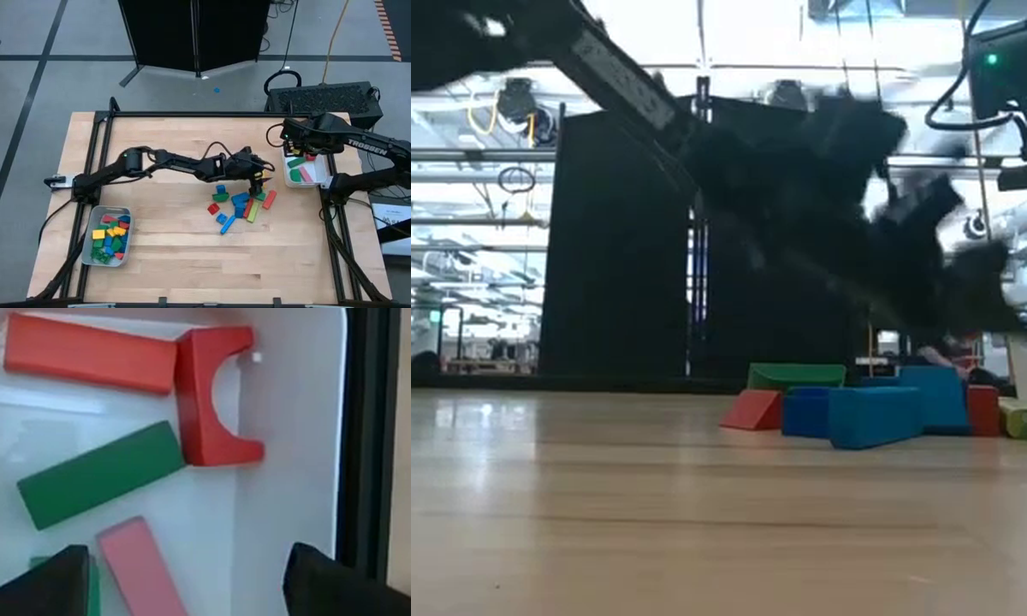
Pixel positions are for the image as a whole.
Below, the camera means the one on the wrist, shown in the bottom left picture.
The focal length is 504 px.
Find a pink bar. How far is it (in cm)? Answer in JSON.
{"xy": [147, 596], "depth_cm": 23.7}
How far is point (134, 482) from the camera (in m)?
0.233
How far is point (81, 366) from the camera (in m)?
0.225
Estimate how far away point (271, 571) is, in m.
0.229
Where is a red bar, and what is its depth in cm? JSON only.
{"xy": [89, 354], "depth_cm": 22.6}
